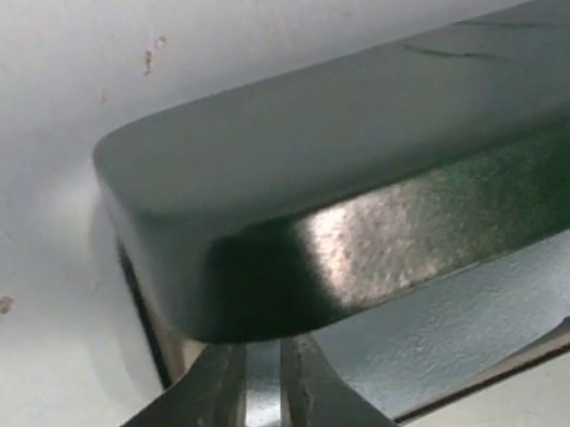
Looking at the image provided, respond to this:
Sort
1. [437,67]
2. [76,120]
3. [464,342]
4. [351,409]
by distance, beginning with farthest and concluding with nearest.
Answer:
[464,342] → [76,120] → [437,67] → [351,409]

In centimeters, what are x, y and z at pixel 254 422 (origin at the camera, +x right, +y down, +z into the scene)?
(-0.7, 4.7, 15.8)

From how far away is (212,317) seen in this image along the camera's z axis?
7.2cm

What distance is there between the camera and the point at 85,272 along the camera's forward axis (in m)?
0.144

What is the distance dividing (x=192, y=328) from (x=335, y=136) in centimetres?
3.0

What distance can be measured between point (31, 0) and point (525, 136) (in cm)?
9.8

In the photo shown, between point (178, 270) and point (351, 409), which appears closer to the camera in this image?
point (178, 270)

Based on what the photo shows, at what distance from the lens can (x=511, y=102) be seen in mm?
84

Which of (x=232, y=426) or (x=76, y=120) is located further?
(x=76, y=120)

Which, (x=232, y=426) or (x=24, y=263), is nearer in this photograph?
(x=232, y=426)

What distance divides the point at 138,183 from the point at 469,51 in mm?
64

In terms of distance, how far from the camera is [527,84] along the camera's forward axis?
9.1cm

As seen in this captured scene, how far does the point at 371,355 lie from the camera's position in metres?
0.166

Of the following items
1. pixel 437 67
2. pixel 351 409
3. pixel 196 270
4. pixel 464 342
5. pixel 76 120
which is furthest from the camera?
pixel 464 342

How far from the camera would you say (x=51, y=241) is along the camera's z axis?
0.141m

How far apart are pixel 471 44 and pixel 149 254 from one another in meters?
0.077

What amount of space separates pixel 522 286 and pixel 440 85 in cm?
9.0

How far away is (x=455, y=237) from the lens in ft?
0.248

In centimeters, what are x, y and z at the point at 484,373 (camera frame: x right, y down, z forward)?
(5.1, 4.1, 18.0)

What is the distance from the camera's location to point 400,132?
0.269ft

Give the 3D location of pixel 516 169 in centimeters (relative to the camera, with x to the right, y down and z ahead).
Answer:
(2.5, -0.5, 7.6)

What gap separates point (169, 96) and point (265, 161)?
0.066m

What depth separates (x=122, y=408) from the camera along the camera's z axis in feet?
0.498
